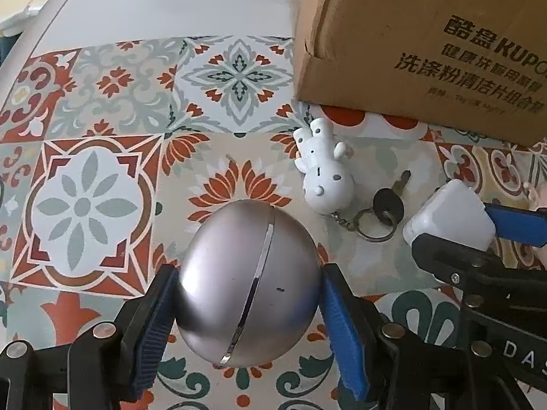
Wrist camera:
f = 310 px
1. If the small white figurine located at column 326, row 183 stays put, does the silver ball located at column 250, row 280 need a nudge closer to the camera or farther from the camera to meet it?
farther
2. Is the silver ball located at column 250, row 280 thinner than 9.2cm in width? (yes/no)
Yes
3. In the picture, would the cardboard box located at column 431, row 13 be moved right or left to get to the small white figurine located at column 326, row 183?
left
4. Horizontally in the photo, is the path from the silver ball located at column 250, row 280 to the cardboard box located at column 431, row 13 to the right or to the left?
right
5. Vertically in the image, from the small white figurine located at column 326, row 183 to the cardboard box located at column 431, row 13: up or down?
up
